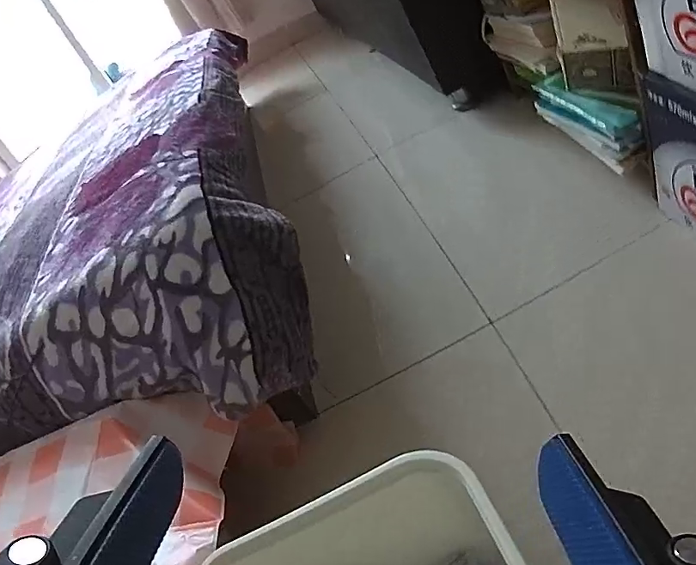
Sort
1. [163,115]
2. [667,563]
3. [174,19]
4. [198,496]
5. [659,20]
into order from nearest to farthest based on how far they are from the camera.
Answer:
[667,563], [198,496], [659,20], [163,115], [174,19]

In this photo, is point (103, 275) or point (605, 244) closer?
point (103, 275)

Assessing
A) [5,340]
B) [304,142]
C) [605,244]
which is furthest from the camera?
[304,142]

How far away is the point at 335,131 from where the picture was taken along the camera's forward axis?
1.369m

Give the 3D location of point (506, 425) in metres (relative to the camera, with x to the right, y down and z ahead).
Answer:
(0.189, 0.170, 0.597)

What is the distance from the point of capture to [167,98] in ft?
3.208

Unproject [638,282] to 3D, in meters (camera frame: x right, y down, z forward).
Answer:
(0.390, -0.004, 0.639)

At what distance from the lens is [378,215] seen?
1.012 m

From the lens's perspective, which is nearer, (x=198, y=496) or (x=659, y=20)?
(x=198, y=496)

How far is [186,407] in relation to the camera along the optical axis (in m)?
0.586

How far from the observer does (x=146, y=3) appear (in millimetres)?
2116

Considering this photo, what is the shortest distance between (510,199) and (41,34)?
2381 mm

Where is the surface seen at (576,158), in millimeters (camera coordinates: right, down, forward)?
(406, -225, 866)

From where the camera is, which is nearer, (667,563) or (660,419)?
(667,563)

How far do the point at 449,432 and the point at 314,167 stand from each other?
2.727ft

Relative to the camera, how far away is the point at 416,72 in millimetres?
1214

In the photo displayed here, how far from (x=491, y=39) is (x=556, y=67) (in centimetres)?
20.2

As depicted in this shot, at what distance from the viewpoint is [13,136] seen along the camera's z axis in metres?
2.303

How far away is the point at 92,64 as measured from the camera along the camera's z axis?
220.8 centimetres

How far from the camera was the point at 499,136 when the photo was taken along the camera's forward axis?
40.06 inches

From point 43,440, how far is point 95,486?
0.153 metres

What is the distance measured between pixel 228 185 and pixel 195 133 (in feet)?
0.480

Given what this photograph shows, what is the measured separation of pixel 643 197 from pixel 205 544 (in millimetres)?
763
